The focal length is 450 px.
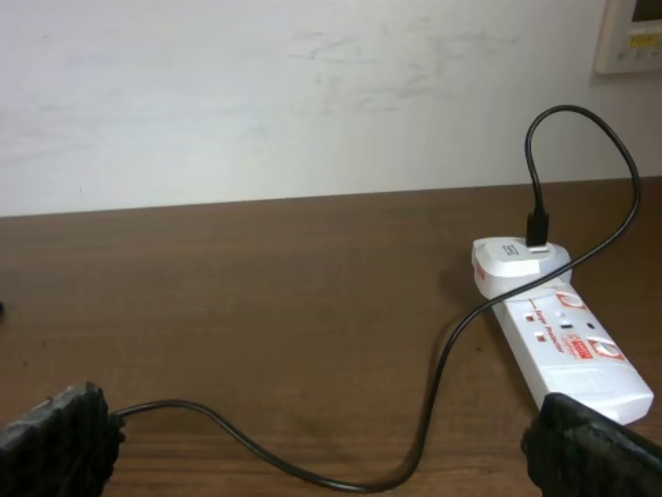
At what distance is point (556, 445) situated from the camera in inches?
3.36

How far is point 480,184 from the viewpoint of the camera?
614 millimetres

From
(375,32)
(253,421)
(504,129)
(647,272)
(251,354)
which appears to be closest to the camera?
(253,421)

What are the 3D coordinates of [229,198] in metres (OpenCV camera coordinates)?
(-0.142, -0.071, 0.628)

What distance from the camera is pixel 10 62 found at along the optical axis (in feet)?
1.766

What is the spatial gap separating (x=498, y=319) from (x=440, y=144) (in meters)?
0.293

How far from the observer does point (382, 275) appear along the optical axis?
17.60 inches

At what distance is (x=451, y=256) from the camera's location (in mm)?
469

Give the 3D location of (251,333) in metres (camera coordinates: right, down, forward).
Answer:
(-0.068, 0.073, 0.383)

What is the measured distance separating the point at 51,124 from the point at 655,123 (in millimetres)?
781

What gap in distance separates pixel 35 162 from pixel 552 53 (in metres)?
0.681

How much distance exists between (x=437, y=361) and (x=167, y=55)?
1.522ft

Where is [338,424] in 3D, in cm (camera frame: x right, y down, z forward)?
(0.5, 11.6, 29.6)

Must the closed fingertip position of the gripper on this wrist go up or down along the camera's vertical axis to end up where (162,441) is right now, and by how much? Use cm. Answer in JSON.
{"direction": "down", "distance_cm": 9.2}

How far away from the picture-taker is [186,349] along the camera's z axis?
1.211 ft

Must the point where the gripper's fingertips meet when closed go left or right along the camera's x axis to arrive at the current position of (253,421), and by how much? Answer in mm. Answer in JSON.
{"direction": "left", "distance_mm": 51}

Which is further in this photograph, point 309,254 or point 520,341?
point 309,254

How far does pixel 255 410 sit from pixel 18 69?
527 mm

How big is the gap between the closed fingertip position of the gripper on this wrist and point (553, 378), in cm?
24.1

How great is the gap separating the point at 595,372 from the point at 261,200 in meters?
0.460

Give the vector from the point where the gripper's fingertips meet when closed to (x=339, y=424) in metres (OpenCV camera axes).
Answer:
(0.007, 0.082, 0.201)

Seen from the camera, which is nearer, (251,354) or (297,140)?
(251,354)

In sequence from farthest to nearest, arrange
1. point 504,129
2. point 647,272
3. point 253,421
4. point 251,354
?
point 504,129 → point 647,272 → point 251,354 → point 253,421

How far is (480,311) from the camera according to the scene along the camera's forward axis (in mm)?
357

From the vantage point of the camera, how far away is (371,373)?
334mm

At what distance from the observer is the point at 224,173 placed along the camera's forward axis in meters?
0.609

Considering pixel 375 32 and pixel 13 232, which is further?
pixel 13 232
